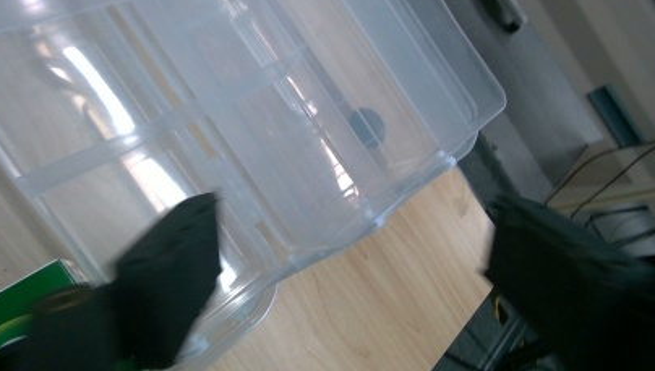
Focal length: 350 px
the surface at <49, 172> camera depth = 0.268 metres
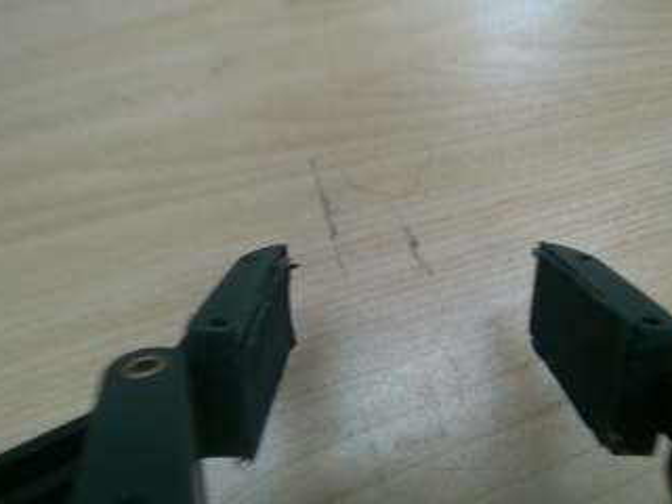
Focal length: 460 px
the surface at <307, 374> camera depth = 0.120 metres
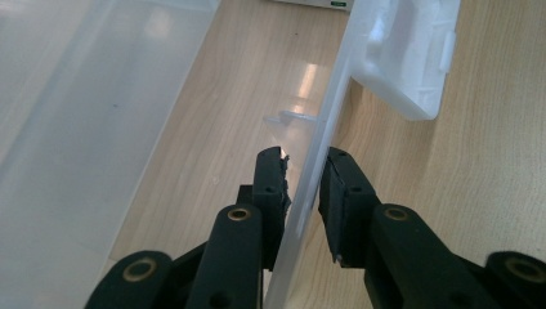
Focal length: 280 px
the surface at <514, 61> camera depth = 0.172 metres
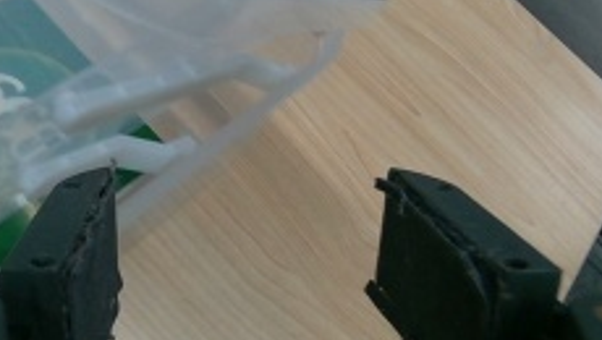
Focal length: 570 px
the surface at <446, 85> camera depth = 0.411 metres
